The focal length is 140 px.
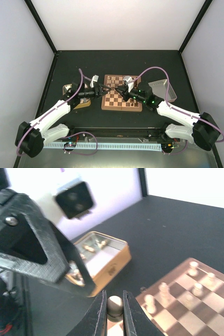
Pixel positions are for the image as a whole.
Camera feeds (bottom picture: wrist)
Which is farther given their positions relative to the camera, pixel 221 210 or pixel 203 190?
pixel 203 190

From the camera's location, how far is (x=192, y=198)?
59.6 cm

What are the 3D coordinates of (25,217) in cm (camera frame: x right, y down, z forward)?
(-7.0, -2.9, 11.2)

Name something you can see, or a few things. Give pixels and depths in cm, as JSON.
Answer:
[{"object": "pale pawn", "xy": [115, 305], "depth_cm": 7.9}]

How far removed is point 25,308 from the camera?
15.65 inches

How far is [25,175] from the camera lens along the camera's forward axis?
506 millimetres

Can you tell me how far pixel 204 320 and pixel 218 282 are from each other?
0.294 feet

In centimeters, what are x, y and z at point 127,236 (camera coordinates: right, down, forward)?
(6.5, -6.0, 52.3)

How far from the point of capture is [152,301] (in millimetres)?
239

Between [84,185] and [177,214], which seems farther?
[177,214]

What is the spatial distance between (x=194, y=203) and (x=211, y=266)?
34.6cm

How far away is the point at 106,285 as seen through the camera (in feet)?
1.246

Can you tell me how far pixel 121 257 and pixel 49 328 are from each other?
0.256 meters

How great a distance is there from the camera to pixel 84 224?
710 millimetres

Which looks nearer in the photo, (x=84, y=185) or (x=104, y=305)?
(x=104, y=305)

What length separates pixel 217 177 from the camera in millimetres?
479

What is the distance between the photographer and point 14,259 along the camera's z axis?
105 mm

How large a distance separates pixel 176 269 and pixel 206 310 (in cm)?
10.2
